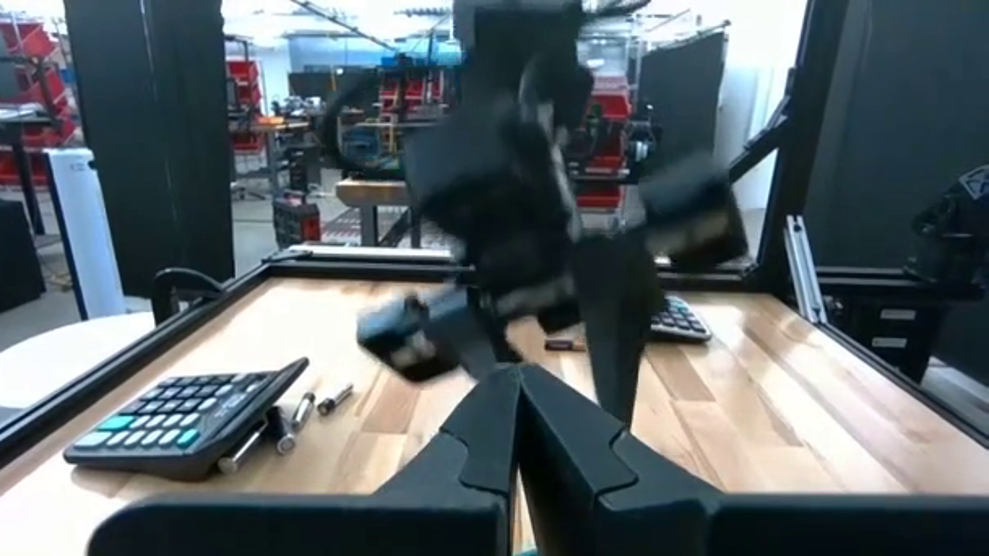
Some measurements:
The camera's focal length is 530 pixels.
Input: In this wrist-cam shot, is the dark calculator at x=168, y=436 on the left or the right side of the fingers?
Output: left
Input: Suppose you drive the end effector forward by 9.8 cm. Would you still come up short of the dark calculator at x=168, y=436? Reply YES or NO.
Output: YES
